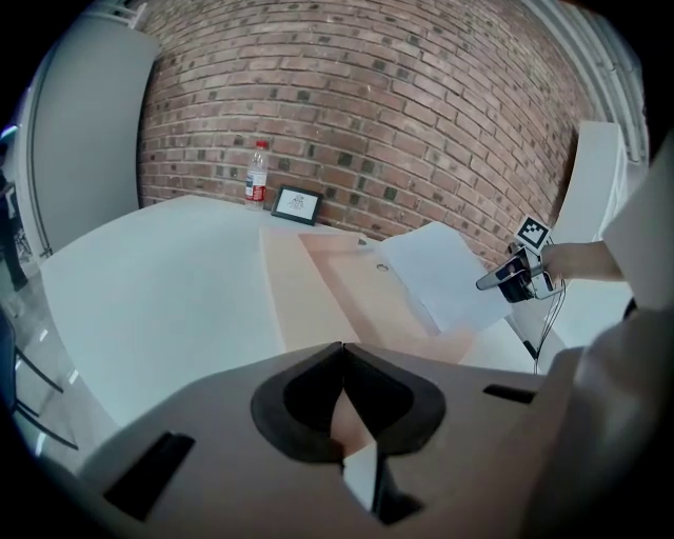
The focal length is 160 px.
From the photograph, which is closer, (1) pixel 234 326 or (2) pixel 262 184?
(1) pixel 234 326

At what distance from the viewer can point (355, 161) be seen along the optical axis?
45.8cm

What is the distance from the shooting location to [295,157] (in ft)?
1.48

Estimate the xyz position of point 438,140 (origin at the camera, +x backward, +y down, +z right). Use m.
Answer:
(-0.398, -0.427, 0.334)

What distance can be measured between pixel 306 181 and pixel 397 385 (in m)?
0.57

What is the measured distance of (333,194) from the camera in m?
0.52

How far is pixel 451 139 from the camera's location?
0.39 meters

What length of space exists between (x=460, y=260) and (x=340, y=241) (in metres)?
0.29

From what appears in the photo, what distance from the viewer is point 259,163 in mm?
416

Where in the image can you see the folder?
(315,283)

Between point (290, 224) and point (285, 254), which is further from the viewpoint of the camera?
point (290, 224)

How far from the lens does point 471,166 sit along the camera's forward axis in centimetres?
42.7

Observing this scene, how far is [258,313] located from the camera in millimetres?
215

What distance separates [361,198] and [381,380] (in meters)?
0.54

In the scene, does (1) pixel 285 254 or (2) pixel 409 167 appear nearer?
(1) pixel 285 254

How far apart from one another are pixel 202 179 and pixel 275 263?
63.8cm

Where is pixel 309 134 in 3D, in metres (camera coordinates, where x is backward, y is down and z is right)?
(-0.413, -0.422, -0.095)

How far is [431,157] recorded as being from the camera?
0.43m

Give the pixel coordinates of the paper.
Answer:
(436, 279)
